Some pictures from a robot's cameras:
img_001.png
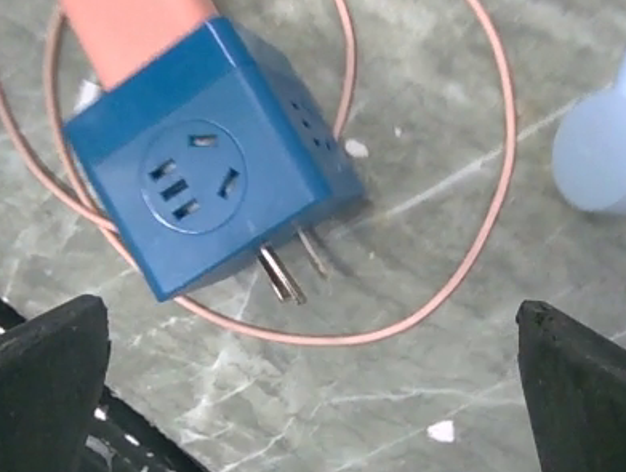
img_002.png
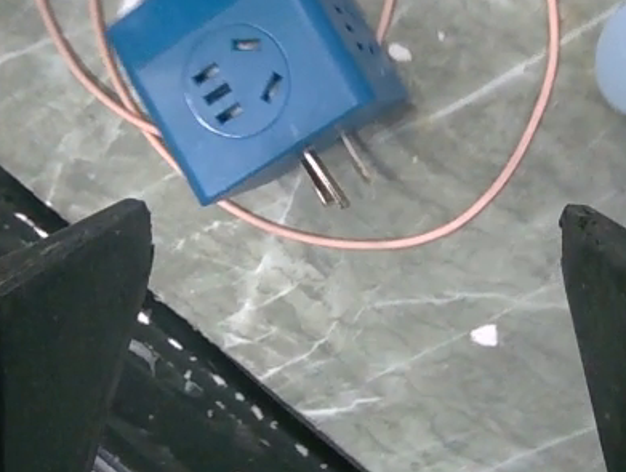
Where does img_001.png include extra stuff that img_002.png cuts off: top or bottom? top
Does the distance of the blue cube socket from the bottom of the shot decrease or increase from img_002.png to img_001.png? decrease
